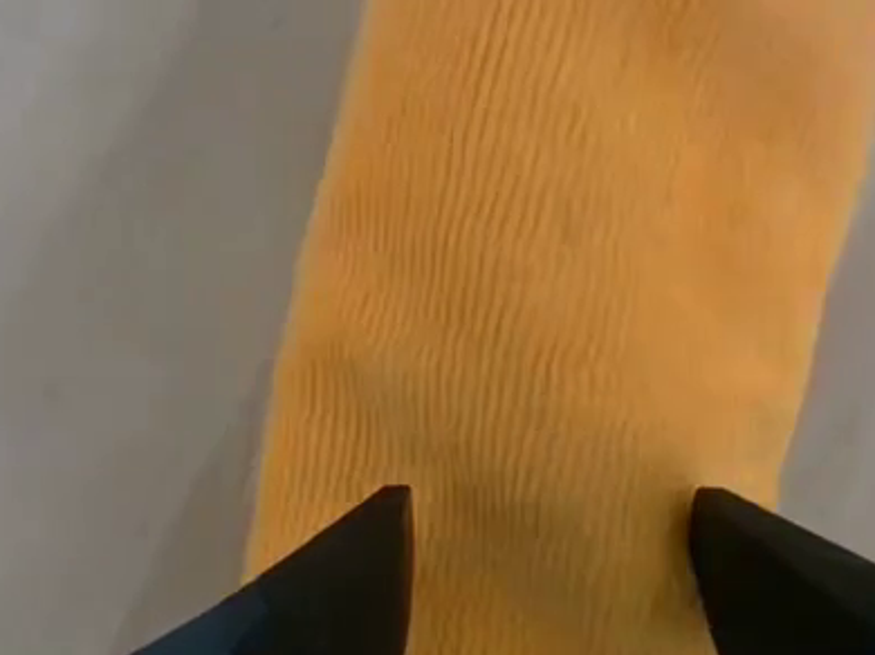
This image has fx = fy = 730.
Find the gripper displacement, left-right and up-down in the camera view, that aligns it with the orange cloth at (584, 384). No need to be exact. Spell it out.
one centimetre to the right; two centimetres up
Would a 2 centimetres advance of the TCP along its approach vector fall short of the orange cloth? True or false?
false
